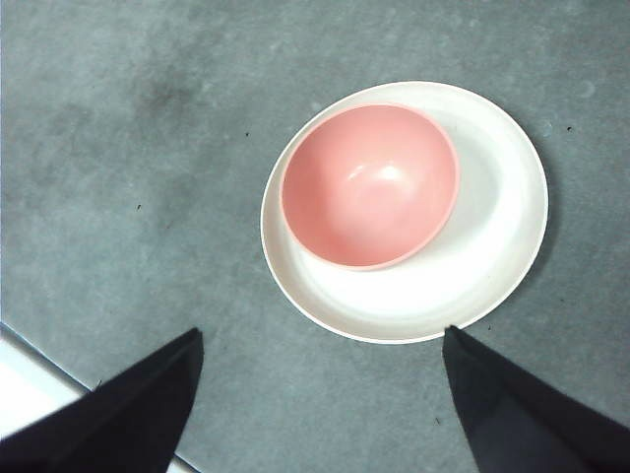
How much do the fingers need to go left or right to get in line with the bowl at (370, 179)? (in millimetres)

right 38

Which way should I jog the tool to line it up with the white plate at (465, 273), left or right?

right

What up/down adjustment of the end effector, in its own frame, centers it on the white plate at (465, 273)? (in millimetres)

down 63

